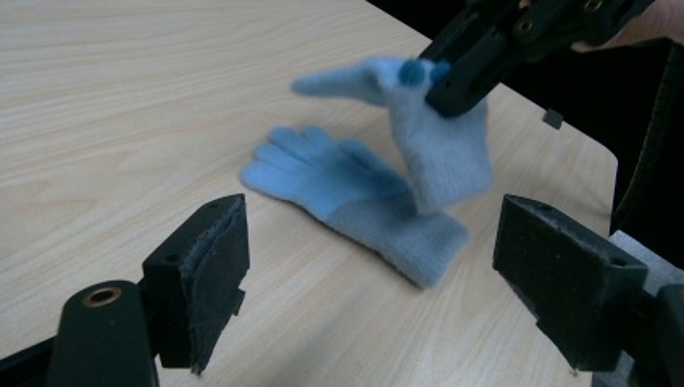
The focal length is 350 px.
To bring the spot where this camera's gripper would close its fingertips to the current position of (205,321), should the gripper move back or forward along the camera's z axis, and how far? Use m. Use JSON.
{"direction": "back", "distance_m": 0.038}

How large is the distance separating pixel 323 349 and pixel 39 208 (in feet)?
0.45

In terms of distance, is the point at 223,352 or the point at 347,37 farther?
the point at 347,37

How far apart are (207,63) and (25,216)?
16.8cm

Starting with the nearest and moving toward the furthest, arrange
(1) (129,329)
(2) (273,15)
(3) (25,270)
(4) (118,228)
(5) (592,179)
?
1. (1) (129,329)
2. (3) (25,270)
3. (4) (118,228)
4. (5) (592,179)
5. (2) (273,15)

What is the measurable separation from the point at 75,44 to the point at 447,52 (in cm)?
24.3

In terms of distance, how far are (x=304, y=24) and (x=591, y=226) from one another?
13.21 inches

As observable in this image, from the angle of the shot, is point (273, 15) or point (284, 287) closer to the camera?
point (284, 287)

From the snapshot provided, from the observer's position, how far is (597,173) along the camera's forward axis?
13.91 inches

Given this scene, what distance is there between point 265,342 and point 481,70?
0.14 metres

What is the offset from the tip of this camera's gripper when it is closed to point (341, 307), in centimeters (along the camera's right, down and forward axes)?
(-1.0, 4.7, 5.0)

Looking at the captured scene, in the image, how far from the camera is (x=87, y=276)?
0.14 m

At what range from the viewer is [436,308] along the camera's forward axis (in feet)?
0.59

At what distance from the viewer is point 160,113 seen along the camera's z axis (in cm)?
21.5

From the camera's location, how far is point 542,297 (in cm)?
7.8

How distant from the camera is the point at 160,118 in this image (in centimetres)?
21.2

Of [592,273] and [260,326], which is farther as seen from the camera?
[260,326]

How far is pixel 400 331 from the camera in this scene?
164 mm

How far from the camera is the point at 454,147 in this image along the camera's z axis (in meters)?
0.16

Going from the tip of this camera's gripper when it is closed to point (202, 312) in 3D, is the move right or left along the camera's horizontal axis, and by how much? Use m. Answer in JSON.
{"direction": "left", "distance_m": 0.039}

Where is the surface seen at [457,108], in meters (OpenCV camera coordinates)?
(0.053, -0.038, 0.157)

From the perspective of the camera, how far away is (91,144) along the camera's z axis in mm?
183

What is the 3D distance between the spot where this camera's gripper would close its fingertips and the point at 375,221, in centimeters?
7.5

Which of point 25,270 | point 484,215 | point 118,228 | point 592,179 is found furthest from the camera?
point 592,179

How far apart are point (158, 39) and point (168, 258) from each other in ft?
0.87

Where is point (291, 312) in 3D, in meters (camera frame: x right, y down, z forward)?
(-0.022, 0.053, 0.154)

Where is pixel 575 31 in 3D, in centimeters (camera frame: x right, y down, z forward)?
(8.7, -6.0, 12.8)
